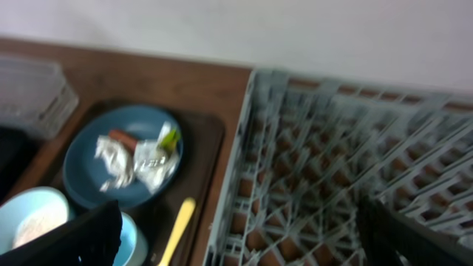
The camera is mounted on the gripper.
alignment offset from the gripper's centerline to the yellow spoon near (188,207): Left 8 cm and down 21 cm
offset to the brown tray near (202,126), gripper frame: Left 7 cm, down 13 cm and forward 39 cm
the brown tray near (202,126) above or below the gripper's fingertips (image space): Above
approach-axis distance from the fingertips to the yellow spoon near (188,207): 24 cm
